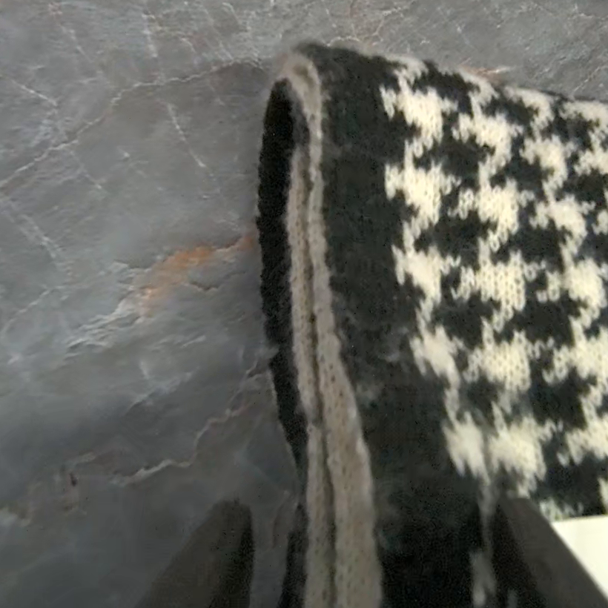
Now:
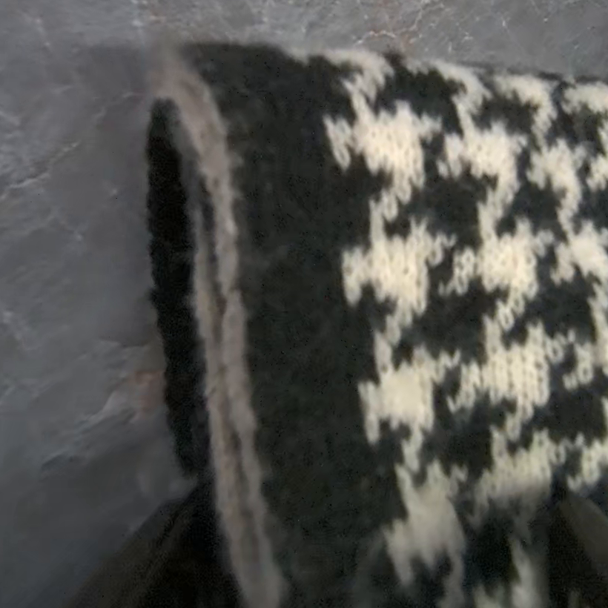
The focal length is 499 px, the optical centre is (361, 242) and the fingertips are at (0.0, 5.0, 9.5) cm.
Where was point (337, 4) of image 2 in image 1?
[310, 15]
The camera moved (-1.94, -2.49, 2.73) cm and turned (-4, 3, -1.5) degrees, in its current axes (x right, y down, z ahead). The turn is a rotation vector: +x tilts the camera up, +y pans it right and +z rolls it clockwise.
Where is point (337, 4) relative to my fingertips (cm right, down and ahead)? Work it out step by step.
Match in image 1: (310, 15)
Lens distortion: small
With the camera's turn undone = (310, 15) rotated by (4, -3, 1.5) degrees = (288, -32)
Shift in x = 288 - 337 = -49 px
Pixels from centre = 288 - 361 = -73 px
Depth = (focal length * move right - pixels from centre * move ahead) / shift = (499 * (-1.94) - (-73) * 2.73) / (-49) = (-968.06 - (-199.29)) / (-49) = -768.77 / (-49) = 15.7 cm
Right of the camera ≈ -0.7 cm
Down from the camera ≈ -7.0 cm
From the fingertips = (right, down, depth) - fingertips = (-0.7, -7.0, 15.7) - (0.0, 5.0, 9.5) = (-0.7, -12.0, 6.2) cm
Between the fingers? no
